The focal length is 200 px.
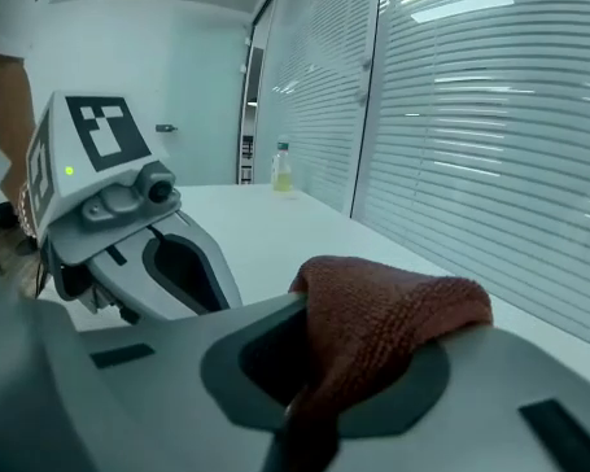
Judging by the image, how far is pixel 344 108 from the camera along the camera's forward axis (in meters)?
0.492

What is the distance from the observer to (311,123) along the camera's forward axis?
0.665 m

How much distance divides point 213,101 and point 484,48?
2.339 m

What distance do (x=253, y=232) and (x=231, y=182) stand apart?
6.944 ft

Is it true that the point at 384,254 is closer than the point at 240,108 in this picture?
Yes

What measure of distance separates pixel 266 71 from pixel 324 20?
68.1 cm

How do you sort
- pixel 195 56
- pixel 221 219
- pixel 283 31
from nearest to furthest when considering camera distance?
pixel 221 219
pixel 283 31
pixel 195 56

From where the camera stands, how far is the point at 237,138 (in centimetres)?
207.1

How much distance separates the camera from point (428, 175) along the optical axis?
1.068 ft

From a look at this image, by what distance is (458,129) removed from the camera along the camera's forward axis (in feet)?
0.800

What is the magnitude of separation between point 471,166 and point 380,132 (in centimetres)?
23.6

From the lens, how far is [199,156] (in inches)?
79.70

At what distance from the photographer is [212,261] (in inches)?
6.24

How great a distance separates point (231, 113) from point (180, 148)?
2.217 ft

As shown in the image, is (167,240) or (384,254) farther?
(384,254)

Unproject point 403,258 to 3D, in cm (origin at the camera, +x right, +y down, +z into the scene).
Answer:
(20.2, 4.9, 33.6)

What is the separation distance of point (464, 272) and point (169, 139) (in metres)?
2.523

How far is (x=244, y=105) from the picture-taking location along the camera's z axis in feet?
6.245

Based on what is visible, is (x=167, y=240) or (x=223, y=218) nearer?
(x=167, y=240)

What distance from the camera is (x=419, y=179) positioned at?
0.347 m

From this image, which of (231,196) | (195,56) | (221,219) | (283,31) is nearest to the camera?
(221,219)

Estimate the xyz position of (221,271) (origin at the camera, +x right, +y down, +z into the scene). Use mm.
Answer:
(-60, 30, 161)

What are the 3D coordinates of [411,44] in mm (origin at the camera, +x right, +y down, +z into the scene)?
(247, -423, 256)
